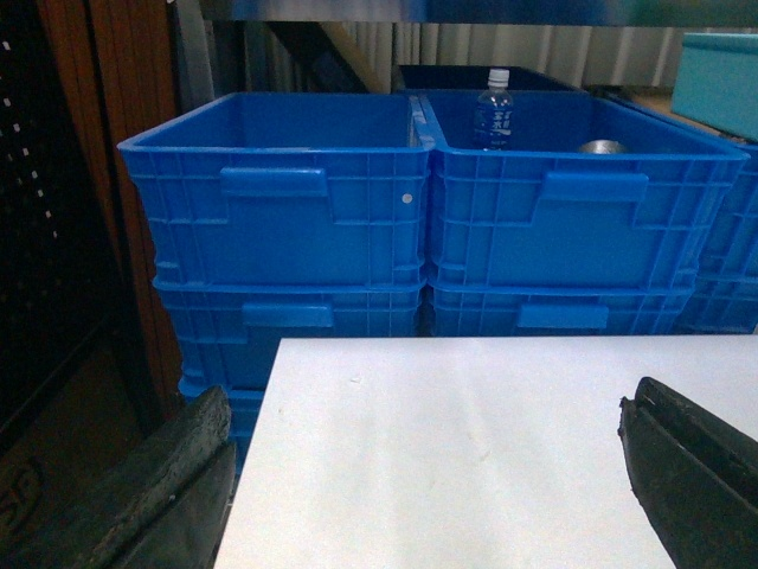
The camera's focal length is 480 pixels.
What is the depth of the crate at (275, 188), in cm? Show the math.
Actual span ≈ 28.7 cm
Edge pixels: (138, 187), (424, 191)
Span in the image = sqrt((424 - 138)^2 + (191 - 187)^2) = 286 px
Distance from the camera = focal length * actual span / span in the image = 480 * 28.7 / 286 = 48.2 cm
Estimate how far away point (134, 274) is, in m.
1.02
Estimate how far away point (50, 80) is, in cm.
76.9
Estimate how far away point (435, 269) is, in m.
0.56
